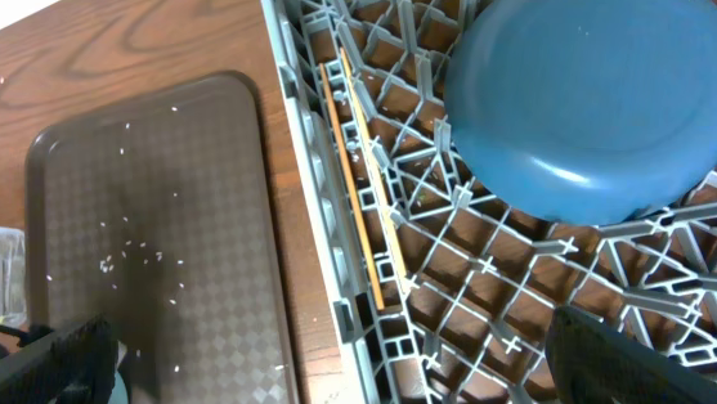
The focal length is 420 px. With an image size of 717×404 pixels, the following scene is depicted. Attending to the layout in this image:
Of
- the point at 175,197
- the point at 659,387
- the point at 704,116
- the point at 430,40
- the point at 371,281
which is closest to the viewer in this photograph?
the point at 659,387

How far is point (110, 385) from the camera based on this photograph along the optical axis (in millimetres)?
88

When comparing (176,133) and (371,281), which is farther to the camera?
(176,133)

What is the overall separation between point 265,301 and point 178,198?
0.484ft

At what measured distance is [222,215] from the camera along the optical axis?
1.401 feet

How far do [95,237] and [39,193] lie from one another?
101 mm

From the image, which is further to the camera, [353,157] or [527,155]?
[353,157]

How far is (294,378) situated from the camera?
38.2 cm

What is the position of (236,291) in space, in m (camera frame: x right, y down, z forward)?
(-0.122, 0.089, 0.413)

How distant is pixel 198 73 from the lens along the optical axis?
1.505ft

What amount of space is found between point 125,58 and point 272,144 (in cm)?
22.7

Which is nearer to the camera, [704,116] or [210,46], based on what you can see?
[704,116]

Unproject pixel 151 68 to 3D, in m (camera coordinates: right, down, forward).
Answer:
(-0.243, -0.156, 0.472)

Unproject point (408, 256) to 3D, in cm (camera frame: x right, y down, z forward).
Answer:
(4.5, 4.9, 38.4)

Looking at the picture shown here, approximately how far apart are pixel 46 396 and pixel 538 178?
0.28 metres

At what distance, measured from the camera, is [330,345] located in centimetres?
39.3

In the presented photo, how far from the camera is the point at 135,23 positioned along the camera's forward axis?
484mm

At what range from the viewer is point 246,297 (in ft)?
1.35

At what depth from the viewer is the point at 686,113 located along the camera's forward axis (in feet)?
0.88

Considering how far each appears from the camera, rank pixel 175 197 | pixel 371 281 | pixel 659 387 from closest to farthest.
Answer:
pixel 659 387
pixel 371 281
pixel 175 197

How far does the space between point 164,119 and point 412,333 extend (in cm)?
34.8

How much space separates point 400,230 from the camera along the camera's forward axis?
15.26 inches

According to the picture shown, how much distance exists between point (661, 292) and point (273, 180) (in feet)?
1.13
